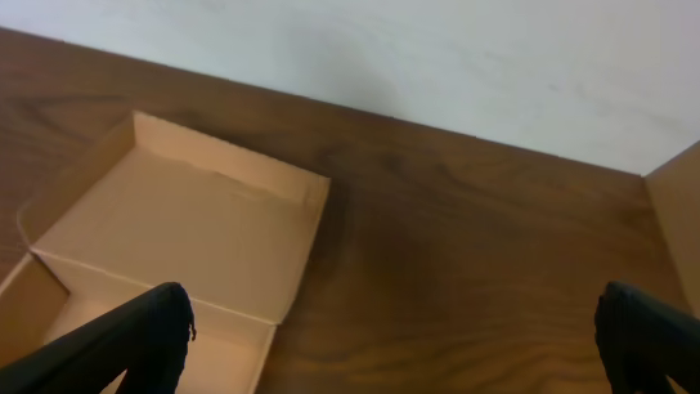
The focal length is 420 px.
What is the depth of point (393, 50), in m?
0.520
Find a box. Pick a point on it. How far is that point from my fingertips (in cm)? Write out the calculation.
Where the fingertips would meet: pixel (389, 316), depth ≈ 9.5 cm
Box: pixel (175, 207), depth ≈ 37.4 cm
Forward = object depth - fingertip depth = 37.4 - 9.5 = 27.9 cm
Right of the fingertips ≈ -19.3 cm
Down from the fingertips ≈ 0.6 cm
Distance = √(forward² + right² + down²) = √(27.9² + (-19.3)² + 0.6²) = 33.9 cm
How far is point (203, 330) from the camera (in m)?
0.382
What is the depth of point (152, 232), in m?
0.349
